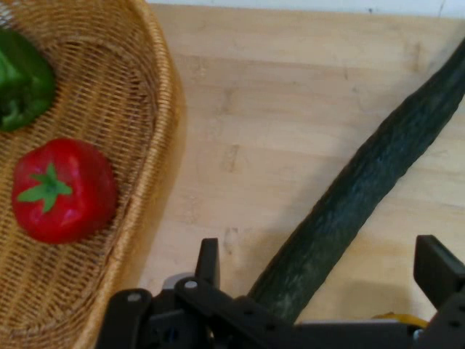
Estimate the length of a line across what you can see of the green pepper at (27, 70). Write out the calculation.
Physical size ≈ 7.5 cm
Edge pixels: (27, 40), (27, 124)
Size in the image = 124 − 40 = 84 px
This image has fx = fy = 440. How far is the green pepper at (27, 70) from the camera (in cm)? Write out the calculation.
Distance from the camera = focal length × physical size / size in the image = 440 × 7.5 / 84 = 39.3 cm
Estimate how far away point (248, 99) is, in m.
0.374
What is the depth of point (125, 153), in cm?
38.2
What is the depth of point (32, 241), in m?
0.392
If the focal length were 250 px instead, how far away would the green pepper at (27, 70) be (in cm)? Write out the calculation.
Distance from the camera = focal length × physical size / size in the image = 250 × 7.5 / 84 = 22.3 cm
